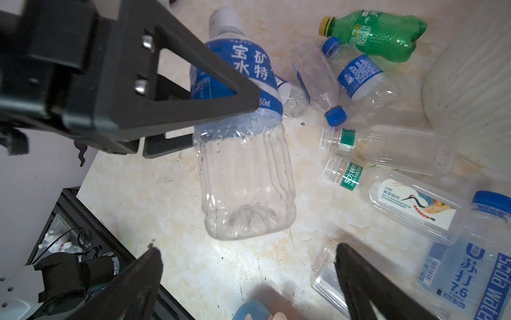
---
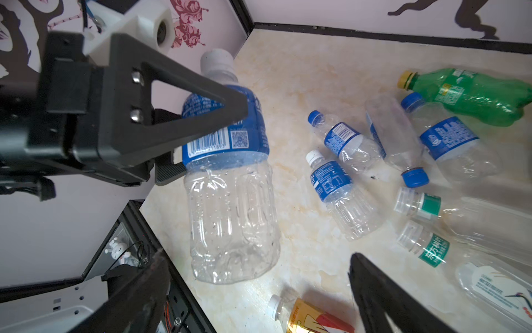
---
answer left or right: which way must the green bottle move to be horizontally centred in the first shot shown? left
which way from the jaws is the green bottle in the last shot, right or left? right
